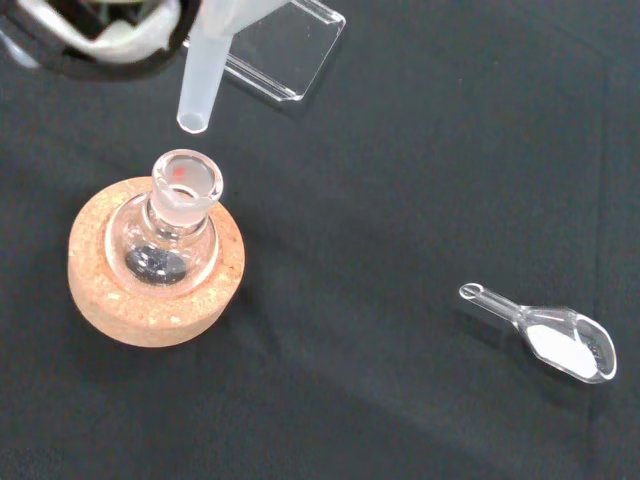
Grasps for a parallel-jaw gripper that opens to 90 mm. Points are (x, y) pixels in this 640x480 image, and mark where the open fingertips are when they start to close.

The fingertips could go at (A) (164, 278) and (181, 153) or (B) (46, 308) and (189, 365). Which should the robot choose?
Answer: A

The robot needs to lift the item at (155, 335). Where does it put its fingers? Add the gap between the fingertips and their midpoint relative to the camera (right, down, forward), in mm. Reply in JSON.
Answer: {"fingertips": [[99, 174], [254, 215]], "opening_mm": 66, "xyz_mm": [-61, -19, 263]}

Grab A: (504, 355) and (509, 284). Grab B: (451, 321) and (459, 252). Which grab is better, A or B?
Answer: A

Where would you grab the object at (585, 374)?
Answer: [[505, 365], [510, 277]]

